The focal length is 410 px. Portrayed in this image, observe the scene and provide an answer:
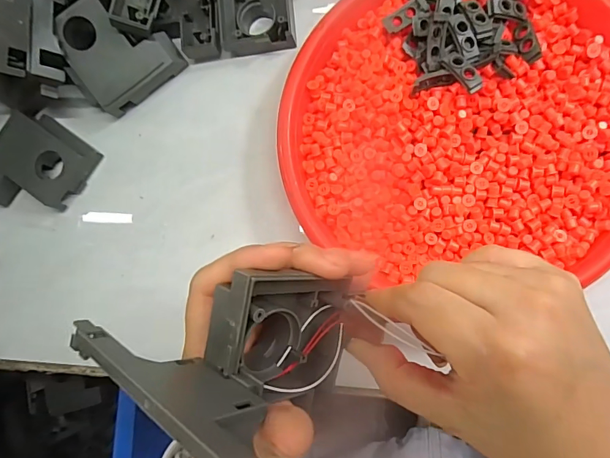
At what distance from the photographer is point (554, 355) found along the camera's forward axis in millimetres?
125

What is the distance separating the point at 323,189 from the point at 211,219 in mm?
101

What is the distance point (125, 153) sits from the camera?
367mm

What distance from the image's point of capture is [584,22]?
0.918 ft

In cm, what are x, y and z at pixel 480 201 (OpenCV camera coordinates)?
(12.3, -1.9, 28.0)

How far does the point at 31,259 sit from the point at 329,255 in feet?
1.05

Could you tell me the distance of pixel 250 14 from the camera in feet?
1.14

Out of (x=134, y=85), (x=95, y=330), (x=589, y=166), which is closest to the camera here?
(x=95, y=330)

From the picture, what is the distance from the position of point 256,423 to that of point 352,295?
0.08 m

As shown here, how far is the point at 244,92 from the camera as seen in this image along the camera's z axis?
0.35 metres

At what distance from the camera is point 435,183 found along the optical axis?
11.10 inches

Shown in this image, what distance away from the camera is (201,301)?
0.17m

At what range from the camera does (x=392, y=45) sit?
30.1 centimetres

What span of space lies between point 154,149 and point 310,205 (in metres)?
0.15

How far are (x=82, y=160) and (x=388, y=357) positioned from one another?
11.76 inches

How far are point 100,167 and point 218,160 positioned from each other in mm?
103

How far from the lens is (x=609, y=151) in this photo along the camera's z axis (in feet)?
0.88

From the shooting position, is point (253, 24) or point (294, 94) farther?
point (253, 24)

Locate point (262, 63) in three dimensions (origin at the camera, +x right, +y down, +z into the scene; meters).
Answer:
(-0.033, -0.136, 0.353)

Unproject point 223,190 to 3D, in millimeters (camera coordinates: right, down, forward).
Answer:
(-64, -30, 342)

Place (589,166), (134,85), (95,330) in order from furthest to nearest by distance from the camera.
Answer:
(134,85)
(589,166)
(95,330)

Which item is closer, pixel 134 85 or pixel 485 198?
pixel 485 198

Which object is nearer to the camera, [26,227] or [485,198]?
[485,198]
